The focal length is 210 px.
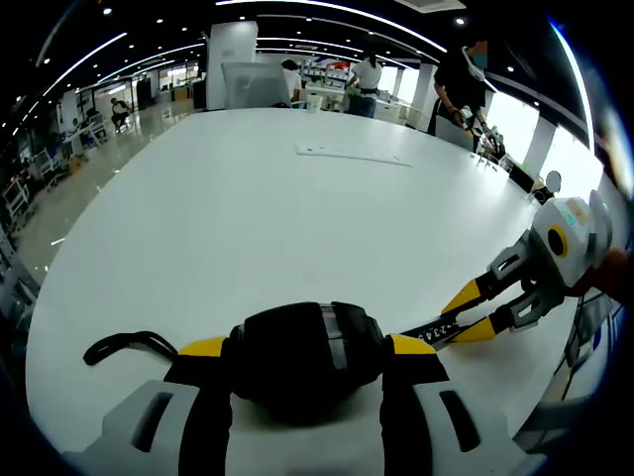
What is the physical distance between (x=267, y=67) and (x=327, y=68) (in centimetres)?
473.2

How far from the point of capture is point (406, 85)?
4264 mm

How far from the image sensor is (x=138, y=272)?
17.9 centimetres

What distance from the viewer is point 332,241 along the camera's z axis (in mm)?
247

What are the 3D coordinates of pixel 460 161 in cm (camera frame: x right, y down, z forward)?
(66.7, -36.7, 72.3)

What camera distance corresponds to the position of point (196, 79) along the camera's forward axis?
305.5 cm

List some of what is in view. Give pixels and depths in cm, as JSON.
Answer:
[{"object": "tape measure case", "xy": [298, 375], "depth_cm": 6.9}]

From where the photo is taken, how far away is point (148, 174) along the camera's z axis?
0.335 metres

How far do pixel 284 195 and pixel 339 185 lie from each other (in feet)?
0.327

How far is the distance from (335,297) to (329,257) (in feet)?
0.162

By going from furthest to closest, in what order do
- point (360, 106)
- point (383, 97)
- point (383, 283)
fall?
point (383, 97), point (360, 106), point (383, 283)

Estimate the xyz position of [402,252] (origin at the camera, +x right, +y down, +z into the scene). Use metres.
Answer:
(0.114, 0.013, 0.249)

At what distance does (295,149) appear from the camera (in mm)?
448

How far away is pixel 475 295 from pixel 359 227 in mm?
169

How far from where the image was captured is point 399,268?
0.755ft

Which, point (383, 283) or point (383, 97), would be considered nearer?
point (383, 283)

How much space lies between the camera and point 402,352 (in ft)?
0.277

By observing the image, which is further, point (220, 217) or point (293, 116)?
point (293, 116)
